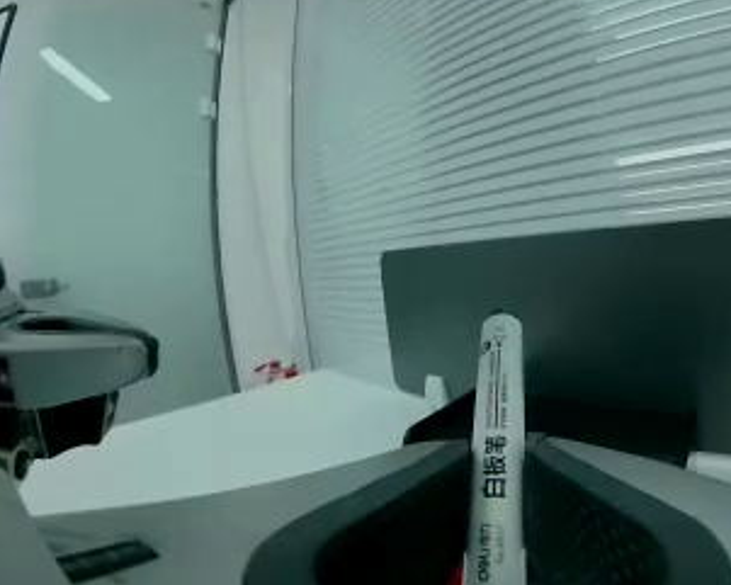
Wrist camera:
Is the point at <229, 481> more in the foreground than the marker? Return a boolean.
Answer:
false
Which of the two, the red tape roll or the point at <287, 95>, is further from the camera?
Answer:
not in view
